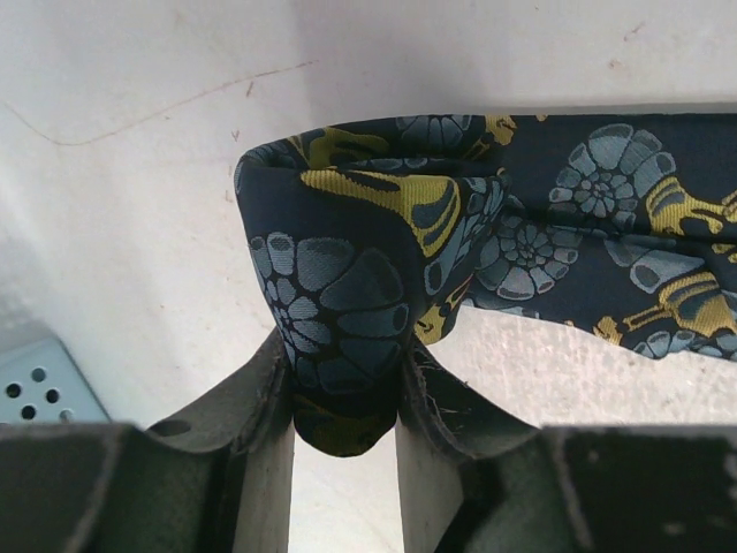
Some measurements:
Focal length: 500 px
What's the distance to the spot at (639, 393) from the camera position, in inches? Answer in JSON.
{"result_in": 7.2}

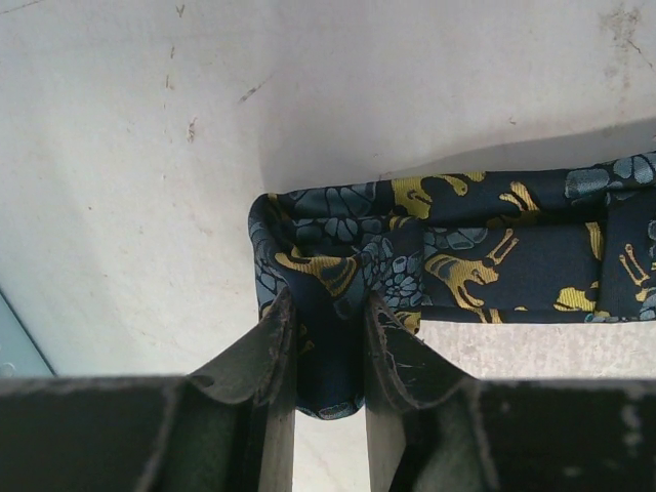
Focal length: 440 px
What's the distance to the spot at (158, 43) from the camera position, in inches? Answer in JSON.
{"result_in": 6.7}

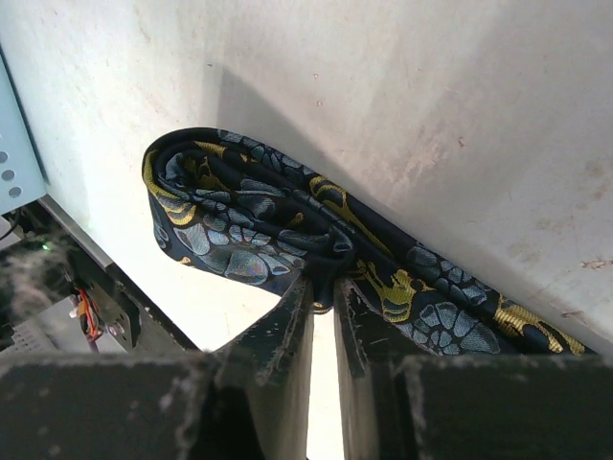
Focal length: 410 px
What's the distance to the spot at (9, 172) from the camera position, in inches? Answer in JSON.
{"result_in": 11.8}

